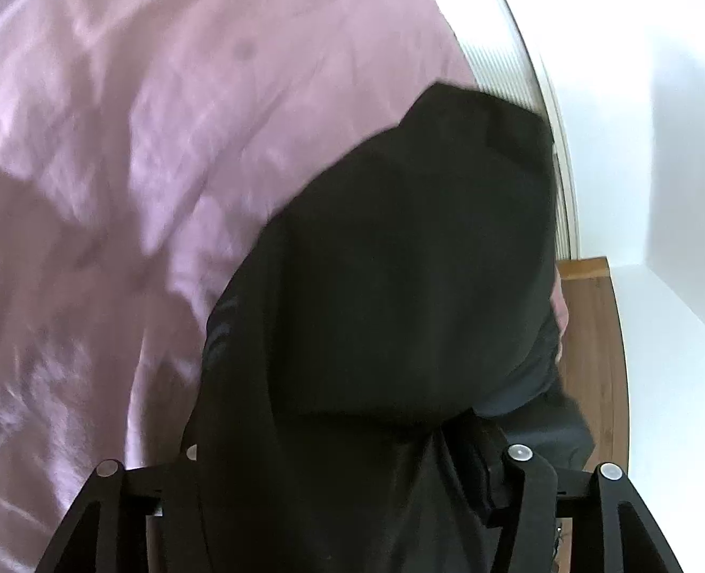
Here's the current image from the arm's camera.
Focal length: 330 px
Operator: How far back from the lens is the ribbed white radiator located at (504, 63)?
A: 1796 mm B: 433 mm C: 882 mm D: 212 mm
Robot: C
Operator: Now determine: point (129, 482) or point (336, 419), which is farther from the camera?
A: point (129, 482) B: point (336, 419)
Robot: B
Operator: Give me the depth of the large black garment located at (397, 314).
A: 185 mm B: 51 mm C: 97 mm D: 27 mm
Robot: C
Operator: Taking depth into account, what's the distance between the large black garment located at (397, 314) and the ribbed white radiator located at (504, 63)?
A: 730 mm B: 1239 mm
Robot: B
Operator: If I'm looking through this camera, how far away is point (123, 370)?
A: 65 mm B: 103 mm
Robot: B
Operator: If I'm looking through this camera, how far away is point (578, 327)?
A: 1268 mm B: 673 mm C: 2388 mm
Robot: A
